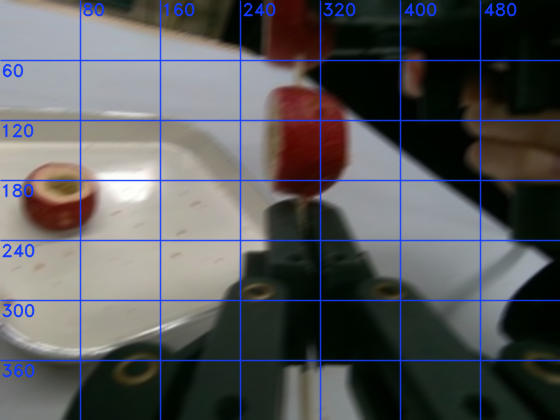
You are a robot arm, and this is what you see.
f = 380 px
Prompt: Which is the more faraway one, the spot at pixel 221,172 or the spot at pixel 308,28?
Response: the spot at pixel 221,172

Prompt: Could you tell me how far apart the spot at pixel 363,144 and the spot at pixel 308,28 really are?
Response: 14.6 inches

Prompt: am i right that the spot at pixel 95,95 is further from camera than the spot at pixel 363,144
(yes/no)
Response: no

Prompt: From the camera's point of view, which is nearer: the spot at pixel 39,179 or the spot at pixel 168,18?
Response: the spot at pixel 39,179

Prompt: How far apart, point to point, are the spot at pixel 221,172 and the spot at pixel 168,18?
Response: 58.8 inches

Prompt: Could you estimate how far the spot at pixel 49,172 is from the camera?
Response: 6.4 inches

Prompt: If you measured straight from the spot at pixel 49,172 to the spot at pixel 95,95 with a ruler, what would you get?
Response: 5.5 inches

